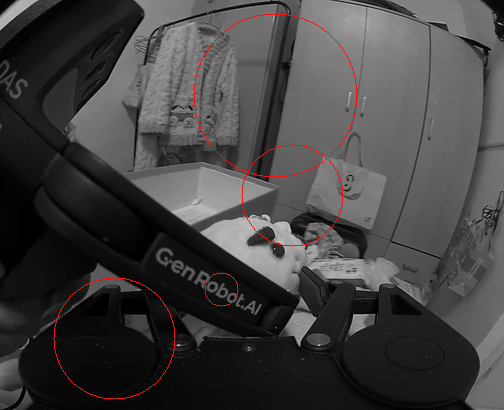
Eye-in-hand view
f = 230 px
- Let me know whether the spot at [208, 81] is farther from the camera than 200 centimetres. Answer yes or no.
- No.
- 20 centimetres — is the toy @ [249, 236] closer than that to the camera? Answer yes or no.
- Yes.
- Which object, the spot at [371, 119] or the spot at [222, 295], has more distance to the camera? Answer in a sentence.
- Between the spot at [371, 119] and the spot at [222, 295], the greater distance from the camera belongs to the spot at [371, 119].
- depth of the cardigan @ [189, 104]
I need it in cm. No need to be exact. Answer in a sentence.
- The z-distance from the camera to the cardigan @ [189, 104] is 97 centimetres.
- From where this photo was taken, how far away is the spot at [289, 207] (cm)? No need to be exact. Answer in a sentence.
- The picture puts the spot at [289, 207] at a depth of 121 centimetres.
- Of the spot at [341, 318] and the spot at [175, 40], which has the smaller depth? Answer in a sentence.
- Between the spot at [341, 318] and the spot at [175, 40], the lens is nearest to the spot at [341, 318].
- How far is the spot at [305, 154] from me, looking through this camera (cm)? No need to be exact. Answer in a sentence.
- The distance from the camera to the spot at [305, 154] is 110 centimetres.
